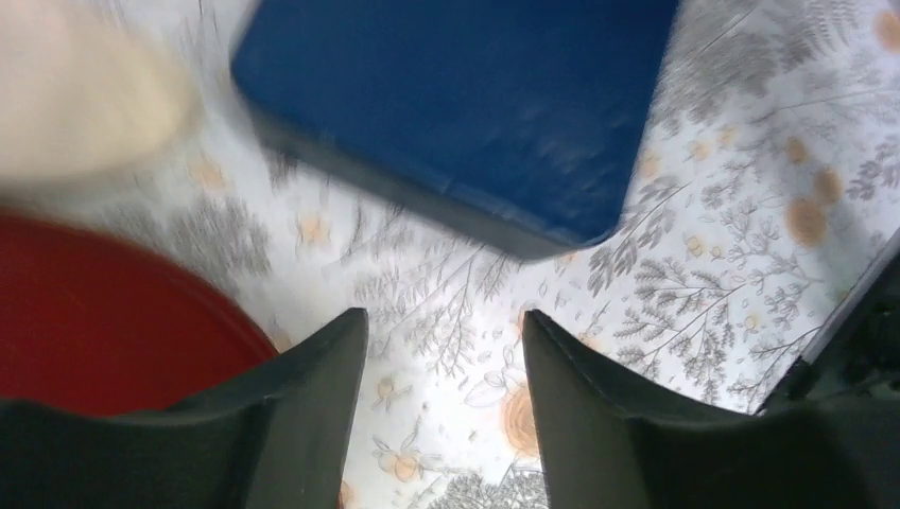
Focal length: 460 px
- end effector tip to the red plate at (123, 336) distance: 15.0 cm.
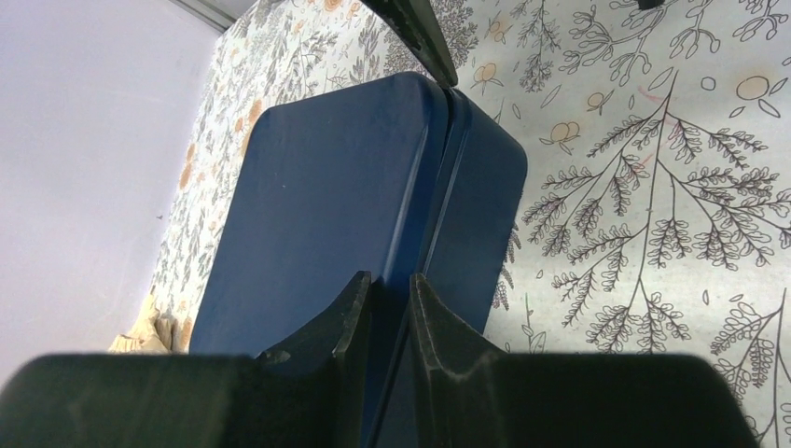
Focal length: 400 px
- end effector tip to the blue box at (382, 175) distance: 4.2 cm.
